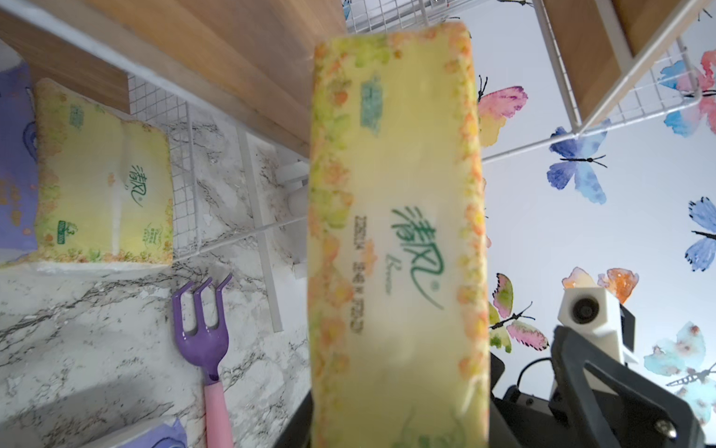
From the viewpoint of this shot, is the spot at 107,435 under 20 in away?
yes
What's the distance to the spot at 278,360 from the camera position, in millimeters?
around 501 mm
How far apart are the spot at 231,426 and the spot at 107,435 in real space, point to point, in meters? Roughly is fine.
around 0.12 m
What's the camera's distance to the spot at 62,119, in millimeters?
around 243 mm
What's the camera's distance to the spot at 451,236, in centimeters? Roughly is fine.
around 7 cm
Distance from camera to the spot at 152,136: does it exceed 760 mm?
no
